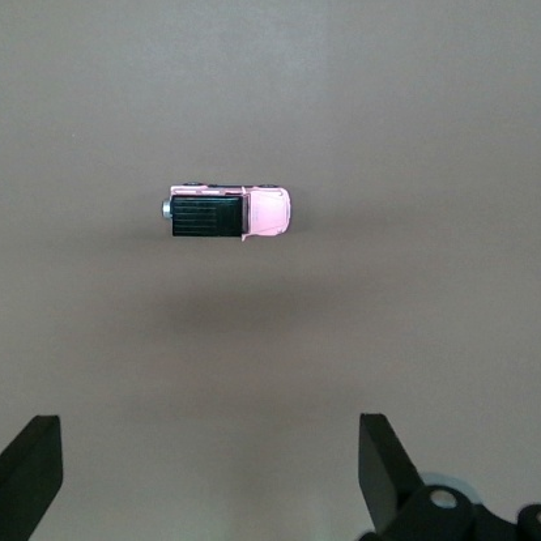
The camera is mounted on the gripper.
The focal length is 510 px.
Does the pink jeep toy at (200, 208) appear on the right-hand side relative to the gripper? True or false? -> False
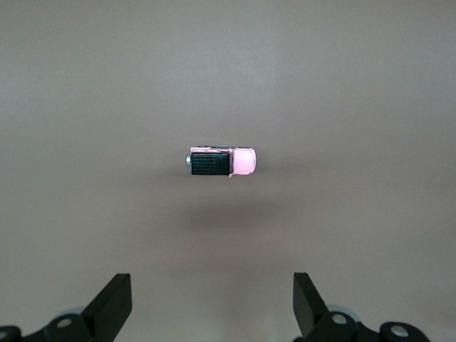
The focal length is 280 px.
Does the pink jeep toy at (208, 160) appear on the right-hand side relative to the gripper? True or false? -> False
